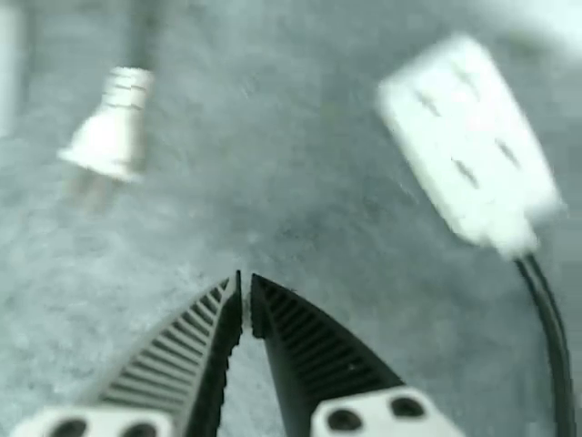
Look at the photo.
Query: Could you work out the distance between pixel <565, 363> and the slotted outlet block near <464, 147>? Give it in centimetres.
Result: 7.4
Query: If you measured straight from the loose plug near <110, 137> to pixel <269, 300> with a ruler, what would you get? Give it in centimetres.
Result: 7.0
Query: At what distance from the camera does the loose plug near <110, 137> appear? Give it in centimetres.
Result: 12.7
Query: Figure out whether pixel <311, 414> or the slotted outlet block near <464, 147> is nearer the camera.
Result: pixel <311, 414>
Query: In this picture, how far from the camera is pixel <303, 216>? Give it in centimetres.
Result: 12.9
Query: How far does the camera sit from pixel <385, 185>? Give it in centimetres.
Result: 12.6
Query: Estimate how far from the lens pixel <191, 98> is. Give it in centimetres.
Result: 13.0
